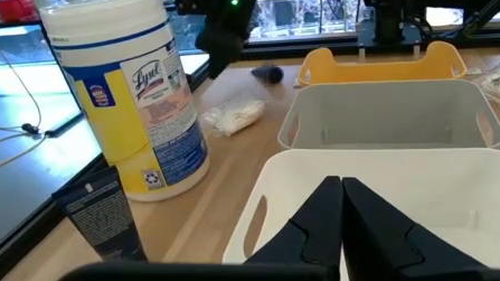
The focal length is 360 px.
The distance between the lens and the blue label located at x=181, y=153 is three hundred ninety-four millimetres.
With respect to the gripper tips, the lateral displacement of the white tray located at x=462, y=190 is one hundred fifteen millimetres to the right.
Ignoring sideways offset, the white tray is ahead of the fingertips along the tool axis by one hundred fifty-nine millimetres.
